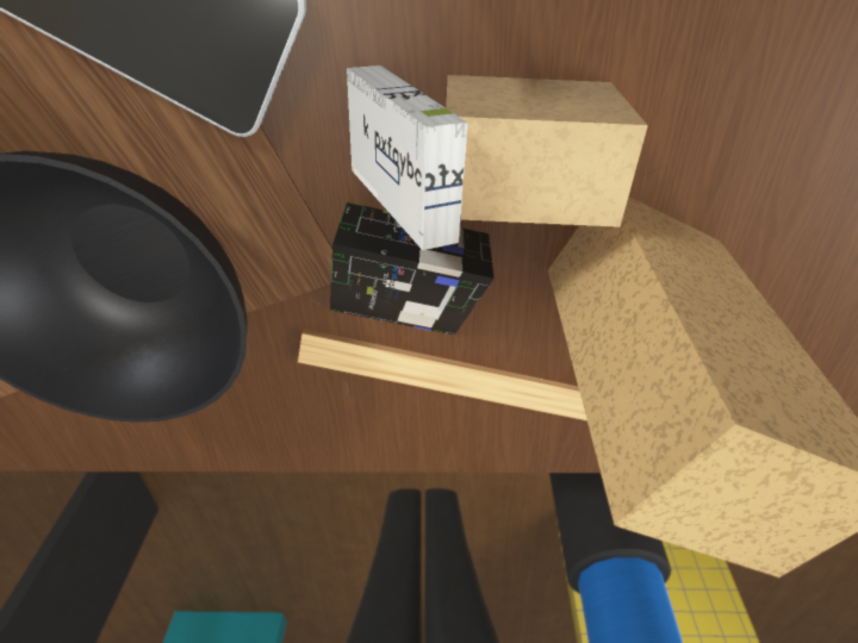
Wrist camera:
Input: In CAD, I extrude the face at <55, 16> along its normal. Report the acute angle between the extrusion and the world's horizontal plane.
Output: ~90 deg
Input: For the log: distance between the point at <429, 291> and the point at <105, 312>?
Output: ~20.3 centimeters
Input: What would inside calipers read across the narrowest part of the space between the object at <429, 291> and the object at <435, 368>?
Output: ~1.9 centimeters
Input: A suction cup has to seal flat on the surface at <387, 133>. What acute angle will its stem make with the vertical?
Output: ~63 deg
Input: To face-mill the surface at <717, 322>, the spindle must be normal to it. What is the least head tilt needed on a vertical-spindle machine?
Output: ~90 deg
